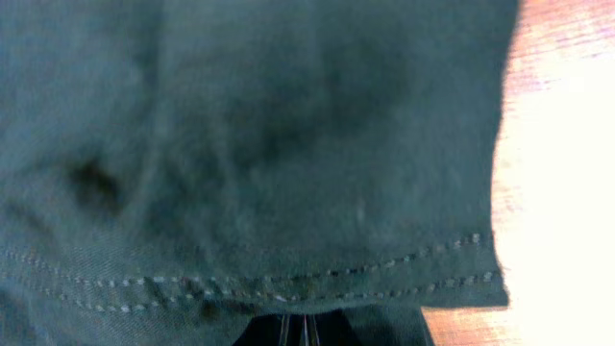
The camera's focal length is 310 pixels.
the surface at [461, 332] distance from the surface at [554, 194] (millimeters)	49
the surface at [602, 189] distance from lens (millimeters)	84
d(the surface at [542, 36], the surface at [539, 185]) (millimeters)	41
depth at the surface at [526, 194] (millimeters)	89
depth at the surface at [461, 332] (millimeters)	96
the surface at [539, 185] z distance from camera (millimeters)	88
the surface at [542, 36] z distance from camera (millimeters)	84
